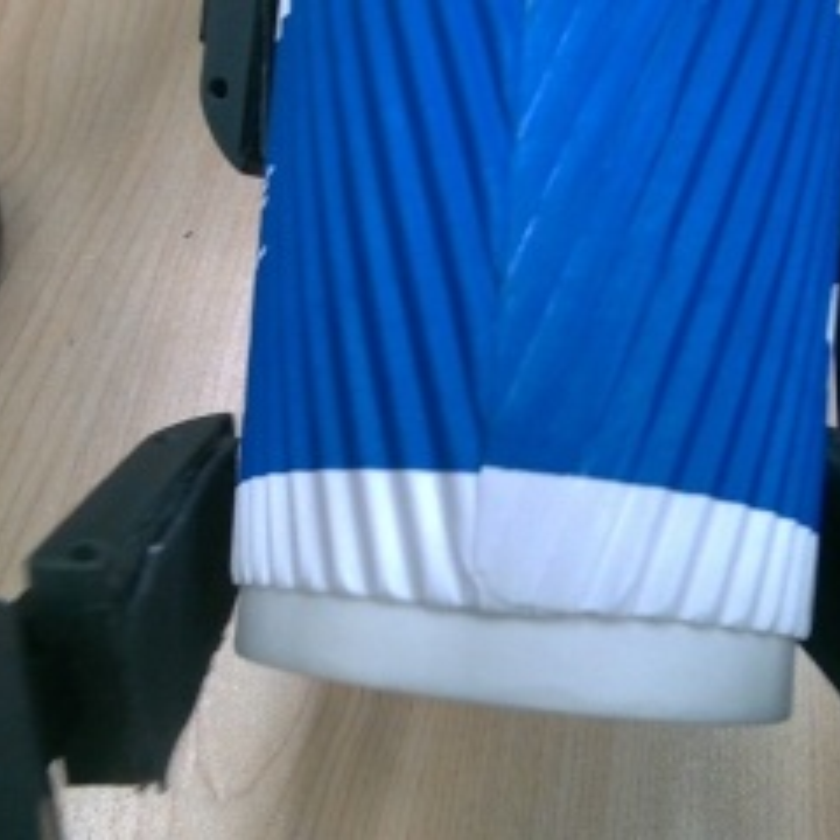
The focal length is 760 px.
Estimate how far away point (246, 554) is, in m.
0.070
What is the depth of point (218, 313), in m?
0.185
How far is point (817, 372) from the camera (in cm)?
6.8
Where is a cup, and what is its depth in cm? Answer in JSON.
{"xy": [537, 383], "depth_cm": 5.9}
